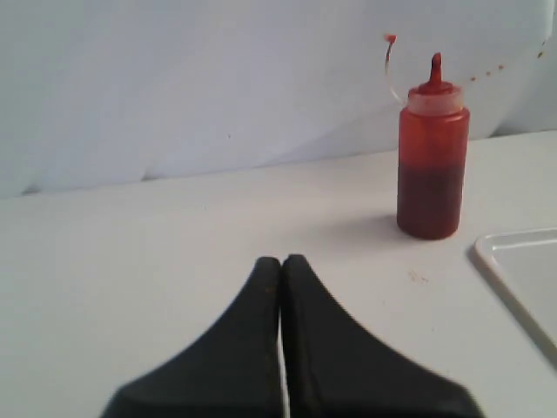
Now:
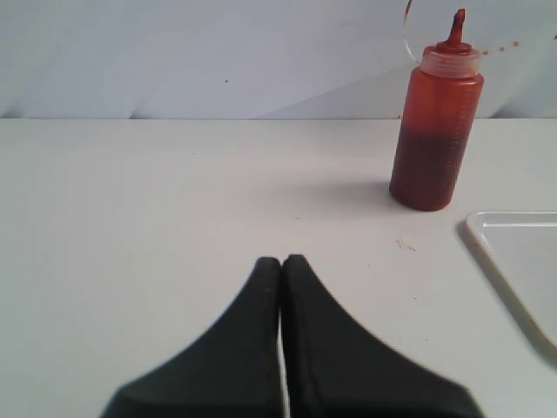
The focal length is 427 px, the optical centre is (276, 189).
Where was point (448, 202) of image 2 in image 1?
[455, 229]
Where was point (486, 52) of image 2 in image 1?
[473, 78]
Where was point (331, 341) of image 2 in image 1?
on the gripper
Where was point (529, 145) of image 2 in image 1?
[529, 162]
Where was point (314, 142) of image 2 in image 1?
[320, 183]
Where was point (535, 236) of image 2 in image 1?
[543, 254]
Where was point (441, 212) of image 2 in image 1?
[450, 239]
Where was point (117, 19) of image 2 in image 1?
[125, 94]
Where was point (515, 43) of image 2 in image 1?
[500, 67]
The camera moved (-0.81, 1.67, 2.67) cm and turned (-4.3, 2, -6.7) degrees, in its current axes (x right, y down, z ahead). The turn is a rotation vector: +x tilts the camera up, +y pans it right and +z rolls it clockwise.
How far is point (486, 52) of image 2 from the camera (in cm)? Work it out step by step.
In image 1: (473, 78)
Lens distortion: small
Corrected for the turn = (473, 78) rotated by (4.3, -2, 6.7) degrees = (472, 68)
Shift in y = 68 - 52 = 16 px
Pixels from centre = 68 - 189 = -121 px
Depth = (focal length * move down - pixels from centre * move ahead) / shift = (427 * 1.67 - (-121) * 2.67) / 16 = (713.09 - (-323.07)) / 16 = 1036.16 / 16 = 64.8 cm
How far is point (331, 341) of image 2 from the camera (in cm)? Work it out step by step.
In image 1: it moves with the camera, so can't triangulate
Depth by eye ~ 7.3 cm
